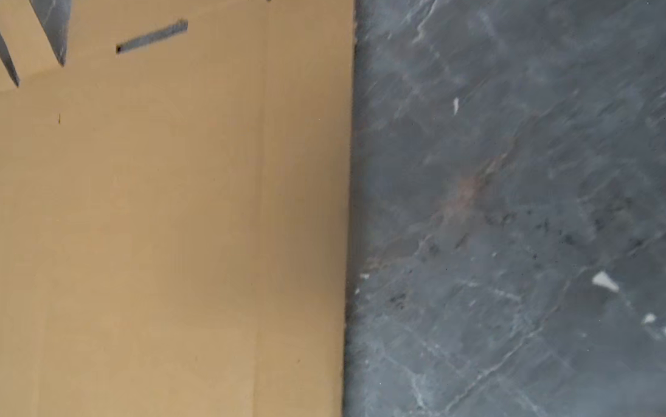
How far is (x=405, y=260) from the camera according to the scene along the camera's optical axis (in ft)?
0.627

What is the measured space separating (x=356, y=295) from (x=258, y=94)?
114 millimetres

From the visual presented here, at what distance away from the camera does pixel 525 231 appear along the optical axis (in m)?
0.184

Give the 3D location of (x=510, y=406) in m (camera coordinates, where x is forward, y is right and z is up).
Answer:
(0.170, 0.067, -0.073)

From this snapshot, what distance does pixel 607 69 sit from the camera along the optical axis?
0.191m

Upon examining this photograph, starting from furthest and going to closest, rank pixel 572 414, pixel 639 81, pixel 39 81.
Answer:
1. pixel 39 81
2. pixel 639 81
3. pixel 572 414

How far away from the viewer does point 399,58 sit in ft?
0.697

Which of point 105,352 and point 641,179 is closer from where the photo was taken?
point 641,179

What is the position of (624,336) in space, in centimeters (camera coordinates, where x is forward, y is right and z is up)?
(16.9, 10.1, -4.5)

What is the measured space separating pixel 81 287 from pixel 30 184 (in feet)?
0.298

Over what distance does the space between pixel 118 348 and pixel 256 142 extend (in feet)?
0.458

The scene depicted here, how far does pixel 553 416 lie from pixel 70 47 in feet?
1.122

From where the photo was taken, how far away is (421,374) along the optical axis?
179mm

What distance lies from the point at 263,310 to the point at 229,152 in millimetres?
84

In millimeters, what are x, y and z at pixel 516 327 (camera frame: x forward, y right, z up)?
(176, 69, -45)

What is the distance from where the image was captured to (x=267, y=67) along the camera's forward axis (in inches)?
9.03

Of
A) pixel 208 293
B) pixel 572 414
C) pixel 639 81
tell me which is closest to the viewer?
pixel 572 414

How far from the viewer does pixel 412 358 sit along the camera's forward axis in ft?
0.596

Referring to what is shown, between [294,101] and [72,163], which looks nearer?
[294,101]

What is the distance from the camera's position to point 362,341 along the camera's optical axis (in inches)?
7.38

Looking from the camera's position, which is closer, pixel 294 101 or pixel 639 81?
pixel 639 81

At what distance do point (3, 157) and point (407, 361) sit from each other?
315 millimetres

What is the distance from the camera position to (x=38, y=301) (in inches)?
9.43
